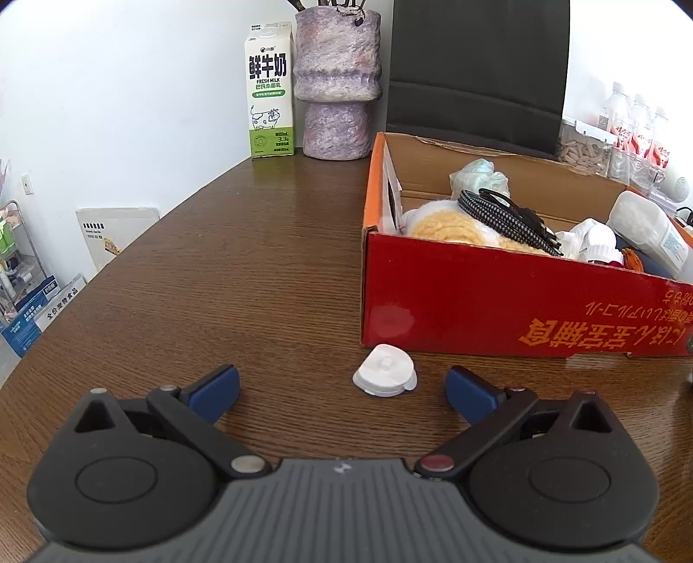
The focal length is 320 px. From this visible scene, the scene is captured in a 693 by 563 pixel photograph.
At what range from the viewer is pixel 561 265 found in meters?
0.121

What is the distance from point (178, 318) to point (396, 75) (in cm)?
40.4

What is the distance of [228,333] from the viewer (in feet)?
0.605

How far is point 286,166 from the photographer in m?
0.448

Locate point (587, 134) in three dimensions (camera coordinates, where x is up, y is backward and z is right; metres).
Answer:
(0.229, -0.332, 0.358)

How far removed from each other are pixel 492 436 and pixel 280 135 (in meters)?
0.517

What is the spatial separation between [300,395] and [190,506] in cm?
11.1

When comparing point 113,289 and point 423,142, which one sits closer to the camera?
point 113,289

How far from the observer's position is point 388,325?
161 mm

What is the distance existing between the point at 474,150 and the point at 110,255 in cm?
107.4

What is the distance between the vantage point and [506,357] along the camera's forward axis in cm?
16.8

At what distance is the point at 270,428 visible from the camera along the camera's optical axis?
5.39 inches

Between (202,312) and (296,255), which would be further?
(296,255)

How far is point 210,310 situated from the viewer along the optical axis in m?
0.201

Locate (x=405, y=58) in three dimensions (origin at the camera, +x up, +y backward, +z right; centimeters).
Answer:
(31.7, -35.5, 8.3)

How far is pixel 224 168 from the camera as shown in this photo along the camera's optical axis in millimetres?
626

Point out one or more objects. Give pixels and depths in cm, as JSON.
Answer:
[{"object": "white plastic cap", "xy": [384, 376], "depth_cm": 14.9}, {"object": "bench", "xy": [243, 269], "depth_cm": 23.8}]

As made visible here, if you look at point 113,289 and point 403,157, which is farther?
point 403,157
